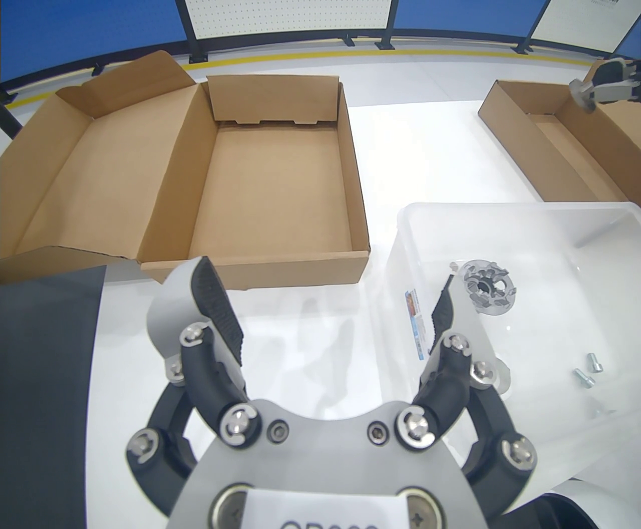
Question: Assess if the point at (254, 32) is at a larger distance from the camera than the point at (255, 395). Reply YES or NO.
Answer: YES

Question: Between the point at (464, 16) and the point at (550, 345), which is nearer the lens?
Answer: The point at (550, 345)

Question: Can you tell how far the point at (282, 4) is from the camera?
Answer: About 125 centimetres

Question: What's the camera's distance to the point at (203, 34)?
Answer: About 129 centimetres

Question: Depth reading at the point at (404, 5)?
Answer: About 136 centimetres

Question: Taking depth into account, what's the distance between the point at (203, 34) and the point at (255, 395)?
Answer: About 189 centimetres

